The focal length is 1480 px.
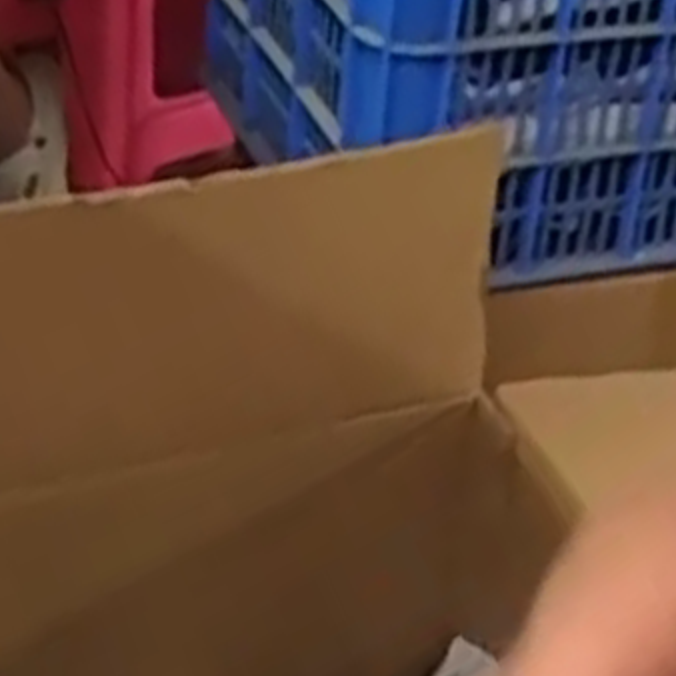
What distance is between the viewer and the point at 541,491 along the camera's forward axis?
0.913 meters

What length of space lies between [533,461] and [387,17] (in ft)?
0.913

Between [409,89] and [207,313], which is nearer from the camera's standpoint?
[207,313]

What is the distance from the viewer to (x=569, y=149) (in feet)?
3.140

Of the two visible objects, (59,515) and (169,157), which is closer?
(59,515)

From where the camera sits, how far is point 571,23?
2.953 ft

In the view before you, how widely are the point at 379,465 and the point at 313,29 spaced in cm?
29.6

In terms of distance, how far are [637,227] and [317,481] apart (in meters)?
0.301

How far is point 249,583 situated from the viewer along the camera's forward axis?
35.63 inches

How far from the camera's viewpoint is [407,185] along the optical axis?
80.3cm

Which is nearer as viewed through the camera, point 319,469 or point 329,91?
point 319,469

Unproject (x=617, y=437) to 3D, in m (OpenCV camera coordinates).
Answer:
(0.173, 0.061, 0.923)

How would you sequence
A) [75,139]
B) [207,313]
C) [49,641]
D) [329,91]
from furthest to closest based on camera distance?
1. [75,139]
2. [329,91]
3. [49,641]
4. [207,313]

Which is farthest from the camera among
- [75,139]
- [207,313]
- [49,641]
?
[75,139]

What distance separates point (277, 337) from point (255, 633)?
0.215m

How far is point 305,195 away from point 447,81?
0.170 metres

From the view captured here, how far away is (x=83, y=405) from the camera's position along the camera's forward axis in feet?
2.559

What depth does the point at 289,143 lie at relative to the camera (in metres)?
1.046

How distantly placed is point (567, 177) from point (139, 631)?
0.391m

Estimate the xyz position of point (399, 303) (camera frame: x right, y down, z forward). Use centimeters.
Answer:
(3.5, -2.0, 83.5)

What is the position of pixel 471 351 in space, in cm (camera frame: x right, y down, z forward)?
(7.8, 0.7, 86.6)

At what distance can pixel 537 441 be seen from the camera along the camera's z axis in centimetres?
89.3

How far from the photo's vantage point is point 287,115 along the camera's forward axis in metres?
1.028
